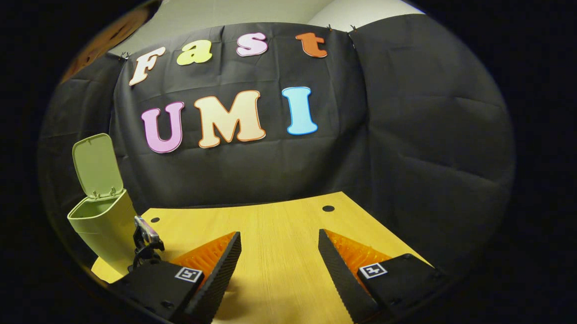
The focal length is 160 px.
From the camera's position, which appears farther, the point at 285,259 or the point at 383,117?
the point at 383,117

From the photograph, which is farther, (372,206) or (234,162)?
(372,206)

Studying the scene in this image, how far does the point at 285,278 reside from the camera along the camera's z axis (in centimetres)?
30.8

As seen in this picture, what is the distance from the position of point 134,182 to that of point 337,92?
132.7 centimetres

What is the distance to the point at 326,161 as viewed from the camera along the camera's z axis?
2.846 feet

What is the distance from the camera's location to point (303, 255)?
1.301 ft

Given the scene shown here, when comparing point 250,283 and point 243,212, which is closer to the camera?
point 250,283

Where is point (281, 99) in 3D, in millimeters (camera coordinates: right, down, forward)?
(-29, -368, 798)

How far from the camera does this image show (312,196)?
2.876 feet

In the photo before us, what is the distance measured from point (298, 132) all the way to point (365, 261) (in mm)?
780

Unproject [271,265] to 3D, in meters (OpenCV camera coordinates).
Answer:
(-0.040, 0.315, 0.356)

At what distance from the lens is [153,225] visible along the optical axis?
48.7 cm

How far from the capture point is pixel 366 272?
0.07m

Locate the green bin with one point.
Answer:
[101, 224]

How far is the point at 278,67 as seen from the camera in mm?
783

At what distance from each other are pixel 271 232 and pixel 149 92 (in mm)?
1080

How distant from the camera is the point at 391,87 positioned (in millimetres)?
701

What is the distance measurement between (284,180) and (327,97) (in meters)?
0.57
